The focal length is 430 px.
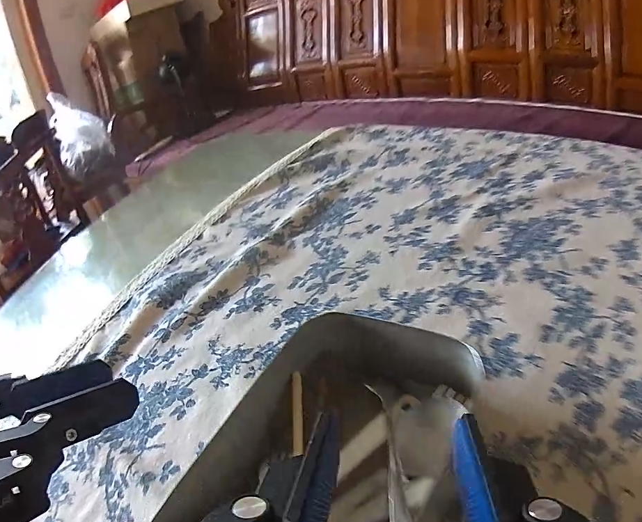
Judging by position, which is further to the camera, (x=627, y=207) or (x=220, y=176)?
(x=220, y=176)

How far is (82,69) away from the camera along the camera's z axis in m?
1.772

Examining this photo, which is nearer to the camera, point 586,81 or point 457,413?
point 457,413

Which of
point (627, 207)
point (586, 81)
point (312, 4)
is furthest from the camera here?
point (312, 4)

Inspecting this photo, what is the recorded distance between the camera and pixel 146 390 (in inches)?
13.69

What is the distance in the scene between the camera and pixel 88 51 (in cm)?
164.2

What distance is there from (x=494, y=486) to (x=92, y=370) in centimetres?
18.6

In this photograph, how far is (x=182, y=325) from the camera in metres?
0.409

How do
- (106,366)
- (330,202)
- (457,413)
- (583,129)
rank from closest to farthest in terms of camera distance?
(106,366) → (457,413) → (330,202) → (583,129)

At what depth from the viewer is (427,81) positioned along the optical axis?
4.209 feet

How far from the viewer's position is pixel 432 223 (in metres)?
0.437

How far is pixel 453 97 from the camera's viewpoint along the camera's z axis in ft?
4.002

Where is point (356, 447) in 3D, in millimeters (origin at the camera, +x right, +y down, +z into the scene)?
(18, 104, 224)

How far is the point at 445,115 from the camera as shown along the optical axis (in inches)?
42.24

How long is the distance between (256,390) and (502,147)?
0.494 m

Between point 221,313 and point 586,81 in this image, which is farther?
point 586,81

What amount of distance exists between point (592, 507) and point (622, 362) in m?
0.113

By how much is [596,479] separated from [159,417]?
0.320 meters

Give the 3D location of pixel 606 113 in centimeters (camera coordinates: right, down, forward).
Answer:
(72.1, -42.5, 90.4)

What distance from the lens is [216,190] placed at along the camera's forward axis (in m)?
0.691

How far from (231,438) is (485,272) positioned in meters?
0.245

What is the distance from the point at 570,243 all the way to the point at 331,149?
1.427 ft

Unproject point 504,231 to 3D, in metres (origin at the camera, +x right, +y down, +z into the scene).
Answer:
(0.177, -0.032, 0.392)
